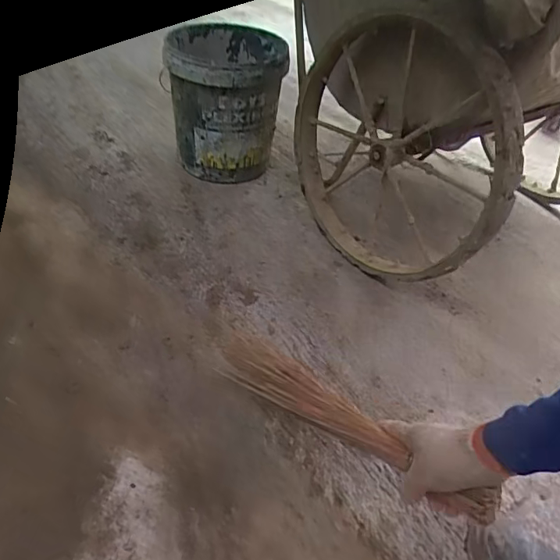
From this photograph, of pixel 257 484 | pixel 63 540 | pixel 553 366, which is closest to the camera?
pixel 63 540

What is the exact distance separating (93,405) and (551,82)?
0.990 meters

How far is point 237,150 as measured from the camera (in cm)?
128.2

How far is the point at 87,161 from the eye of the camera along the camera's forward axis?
1356mm

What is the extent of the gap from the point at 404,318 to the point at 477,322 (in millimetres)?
165

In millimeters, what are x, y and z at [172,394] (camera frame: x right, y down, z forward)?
(-191, 202, 886)

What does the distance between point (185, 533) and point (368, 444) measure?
30.5cm

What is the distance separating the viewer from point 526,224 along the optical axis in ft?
4.380

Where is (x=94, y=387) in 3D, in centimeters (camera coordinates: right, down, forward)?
(-32.7, 19.0, 88.3)

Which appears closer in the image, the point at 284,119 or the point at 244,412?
the point at 244,412

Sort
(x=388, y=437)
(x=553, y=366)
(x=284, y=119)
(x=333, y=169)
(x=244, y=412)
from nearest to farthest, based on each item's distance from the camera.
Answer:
(x=388, y=437), (x=244, y=412), (x=553, y=366), (x=333, y=169), (x=284, y=119)

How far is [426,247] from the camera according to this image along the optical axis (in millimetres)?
1147

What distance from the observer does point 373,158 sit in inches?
38.77

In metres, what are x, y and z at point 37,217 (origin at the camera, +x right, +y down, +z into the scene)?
(-0.579, -0.149, 1.193)

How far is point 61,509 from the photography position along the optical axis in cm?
72.6

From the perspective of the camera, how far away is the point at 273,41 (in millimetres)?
1254

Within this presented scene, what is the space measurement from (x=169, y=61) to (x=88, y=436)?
0.838 metres

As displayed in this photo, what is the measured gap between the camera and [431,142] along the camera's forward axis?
0.978m

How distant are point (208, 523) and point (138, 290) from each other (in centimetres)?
50.2

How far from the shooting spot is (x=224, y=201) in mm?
1272

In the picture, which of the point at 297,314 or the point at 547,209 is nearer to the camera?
the point at 297,314

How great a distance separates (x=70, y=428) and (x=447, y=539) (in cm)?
61.0
